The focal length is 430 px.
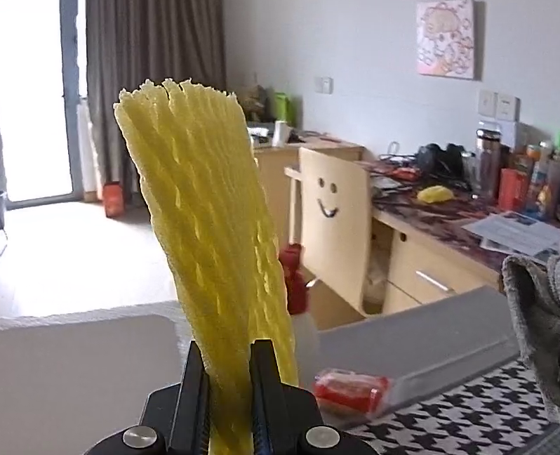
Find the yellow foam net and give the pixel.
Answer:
[205, 244]

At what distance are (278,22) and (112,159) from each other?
1767mm

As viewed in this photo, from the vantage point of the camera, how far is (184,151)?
0.311ft

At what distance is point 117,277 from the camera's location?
229.3cm

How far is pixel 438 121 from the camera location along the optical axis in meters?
1.600

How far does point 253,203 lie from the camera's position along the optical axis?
12.0cm

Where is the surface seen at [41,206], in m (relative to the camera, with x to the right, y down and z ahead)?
(-2.096, -0.198, 3.401)

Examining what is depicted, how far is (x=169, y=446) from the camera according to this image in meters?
0.077

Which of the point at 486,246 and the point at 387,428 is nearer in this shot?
the point at 387,428

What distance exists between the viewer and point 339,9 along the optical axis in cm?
203.5

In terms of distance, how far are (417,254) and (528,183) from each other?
0.485m

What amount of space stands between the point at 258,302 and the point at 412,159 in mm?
1593

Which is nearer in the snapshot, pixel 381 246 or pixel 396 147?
pixel 381 246

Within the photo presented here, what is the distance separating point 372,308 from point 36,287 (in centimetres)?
183.9

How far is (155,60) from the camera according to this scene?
11.115ft

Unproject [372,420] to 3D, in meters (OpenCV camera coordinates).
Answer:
(0.102, 0.200, 0.414)

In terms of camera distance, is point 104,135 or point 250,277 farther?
point 104,135

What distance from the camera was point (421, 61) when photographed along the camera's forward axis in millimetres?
1601
